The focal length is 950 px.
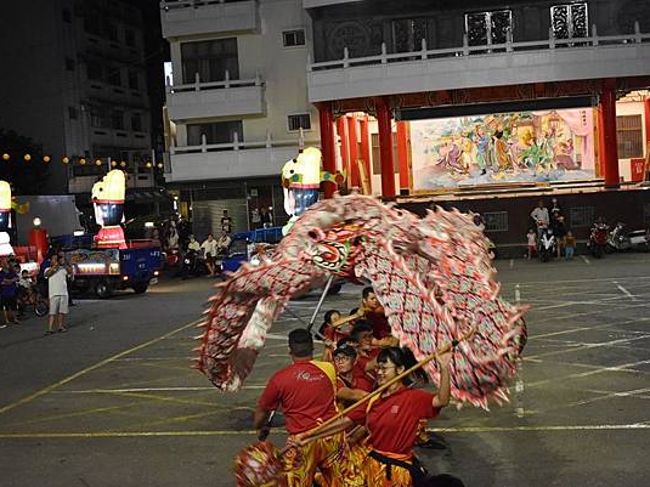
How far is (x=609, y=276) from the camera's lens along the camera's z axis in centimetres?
2324

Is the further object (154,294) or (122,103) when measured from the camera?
(122,103)

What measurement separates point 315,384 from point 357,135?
107ft

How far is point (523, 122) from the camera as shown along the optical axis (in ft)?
116

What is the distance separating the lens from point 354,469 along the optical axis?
6.73 meters

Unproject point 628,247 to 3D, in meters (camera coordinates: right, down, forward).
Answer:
(9.54, 0.11, 29.66)

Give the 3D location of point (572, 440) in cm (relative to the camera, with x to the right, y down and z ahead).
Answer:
(249, 198, 950)

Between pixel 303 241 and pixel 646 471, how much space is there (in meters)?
3.66

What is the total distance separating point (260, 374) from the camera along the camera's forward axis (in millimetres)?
13976

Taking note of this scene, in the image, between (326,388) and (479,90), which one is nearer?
(326,388)

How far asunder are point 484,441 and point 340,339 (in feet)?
6.07

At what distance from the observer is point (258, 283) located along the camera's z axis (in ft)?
27.6

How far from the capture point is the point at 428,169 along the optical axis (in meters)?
36.2

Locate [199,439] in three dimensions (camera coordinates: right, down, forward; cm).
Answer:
(-138, 216, 1051)

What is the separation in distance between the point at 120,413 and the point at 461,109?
2502 centimetres

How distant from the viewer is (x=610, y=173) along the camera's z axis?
3261cm

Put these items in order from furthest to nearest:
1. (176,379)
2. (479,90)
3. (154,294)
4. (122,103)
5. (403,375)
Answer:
(122,103), (479,90), (154,294), (176,379), (403,375)

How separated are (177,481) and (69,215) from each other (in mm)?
36327

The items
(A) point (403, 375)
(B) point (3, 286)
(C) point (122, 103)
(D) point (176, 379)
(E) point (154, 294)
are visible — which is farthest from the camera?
(C) point (122, 103)

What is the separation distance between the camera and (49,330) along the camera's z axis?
66.1 feet

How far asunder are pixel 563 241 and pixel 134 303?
1345 centimetres

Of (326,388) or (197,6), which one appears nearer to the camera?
(326,388)

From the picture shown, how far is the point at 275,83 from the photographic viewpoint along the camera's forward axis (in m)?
38.8
